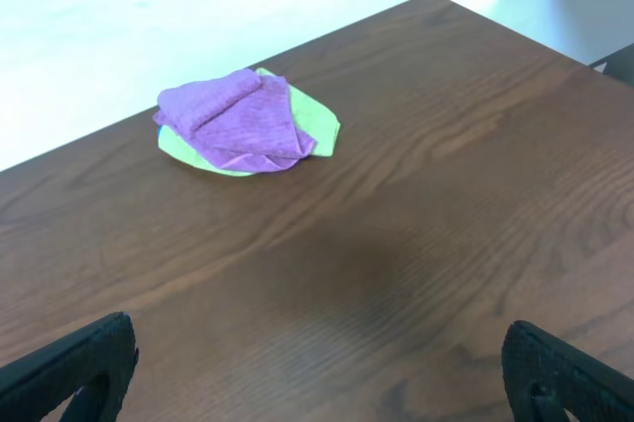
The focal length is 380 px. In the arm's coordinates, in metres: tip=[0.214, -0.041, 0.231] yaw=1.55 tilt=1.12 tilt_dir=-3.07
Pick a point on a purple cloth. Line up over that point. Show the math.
Purple cloth: at (227, 113)
Going straight down, the gripper lands: below the image
Offset right in the image ≈ -0.140 m
Offset up in the image ≈ 0.340 m
Image right, in the arm's axes = (cos(yaw), sin(yaw)) = (cos(1.55), sin(1.55)) = (0.021, 1.000)
Image up, in the arm's axes = (-sin(yaw), cos(yaw)) = (-1.000, 0.021)
Move = offset right · image right + offset up · image up = -0.140 · (0.021, 1.000) + 0.340 · (-1.000, 0.021) = (-0.343, -0.133) m
Goal = tip + move = (0.214, -0.041) + (-0.343, -0.133) = (-0.129, -0.174) m
Length of the move = √((-0.343)² + (-0.133)²) = 0.368 m
Lined up to begin with (within 0.02 m)? 0.368 ≥ 0.02, so no
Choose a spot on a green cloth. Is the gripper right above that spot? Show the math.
Green cloth: at (315, 118)
Going straight down, the gripper lands: below the image
Offset right in the image ≈ -0.042 m
Offset up in the image ≈ 0.362 m
Image right, in the arm's axes = (cos(yaw), sin(yaw)) = (cos(1.55), sin(1.55)) = (0.021, 1.000)
Image up, in the arm's axes = (-sin(yaw), cos(yaw)) = (-1.000, 0.021)
Move = offset right · image right + offset up · image up = -0.042 · (0.021, 1.000) + 0.362 · (-1.000, 0.021) = (-0.363, -0.034) m
Goal = tip + move = (0.214, -0.041) + (-0.363, -0.034) = (-0.149, -0.075) m
Length of the move = √((-0.363)² + (-0.034)²) = 0.365 m
Lined up (within 0.02 m)? 0.365 ≥ 0.02, so no
